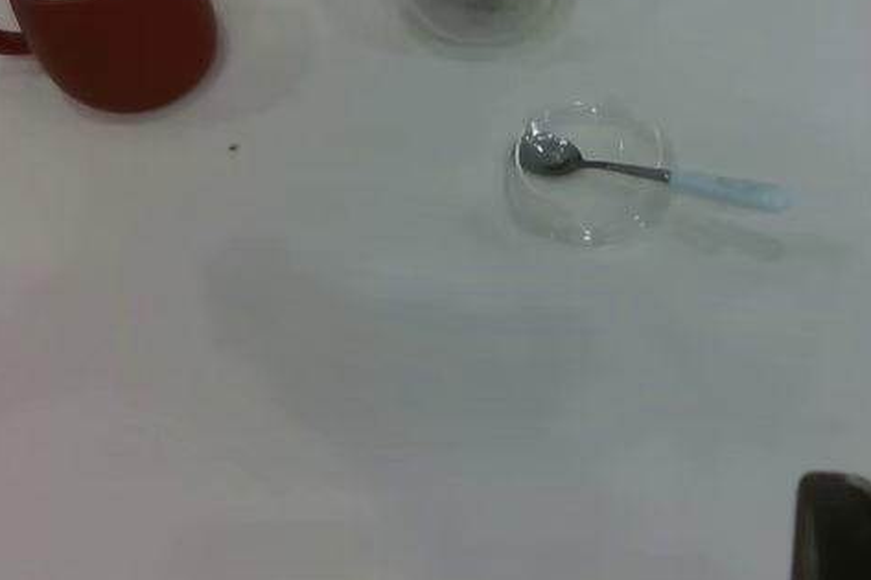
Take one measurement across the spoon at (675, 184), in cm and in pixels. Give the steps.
Actual size ~ 13.7 cm
Edges: (516, 147), (781, 209)
Size in the image = sqrt((781 - 516)**2 + (209 - 147)**2) = 272 px
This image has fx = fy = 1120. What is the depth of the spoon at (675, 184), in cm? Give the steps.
Distance from the camera = focal length * actual size / size in the image = 1120 * 13.7 / 272 = 56.4 cm
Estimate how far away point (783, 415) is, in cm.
49.7
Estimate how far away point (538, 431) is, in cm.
49.7
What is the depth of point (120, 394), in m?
0.515
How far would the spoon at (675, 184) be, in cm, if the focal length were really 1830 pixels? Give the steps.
Distance from the camera = focal length * actual size / size in the image = 1830 * 13.7 / 272 = 92.2 cm
